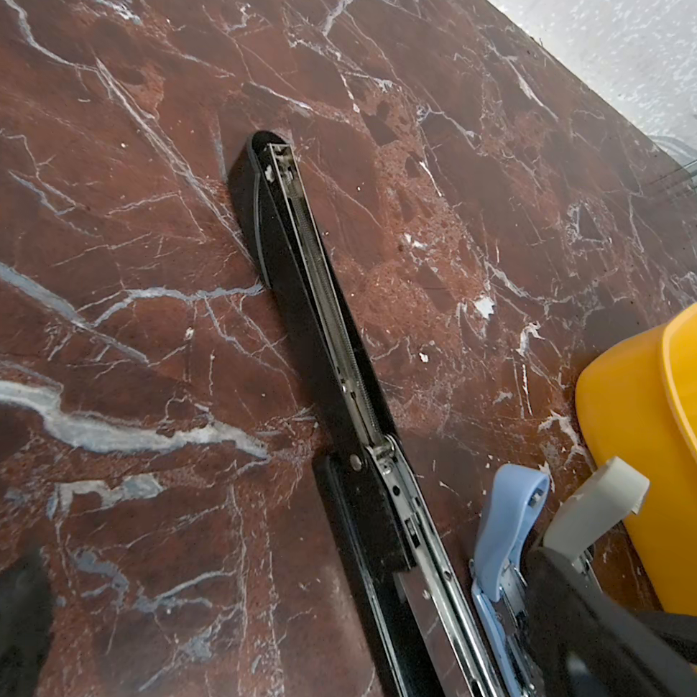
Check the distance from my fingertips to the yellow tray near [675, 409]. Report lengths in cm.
around 28.0 centimetres
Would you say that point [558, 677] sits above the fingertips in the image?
no
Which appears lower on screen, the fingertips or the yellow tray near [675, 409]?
the fingertips
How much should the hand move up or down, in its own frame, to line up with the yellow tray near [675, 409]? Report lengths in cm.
8.3 centimetres down
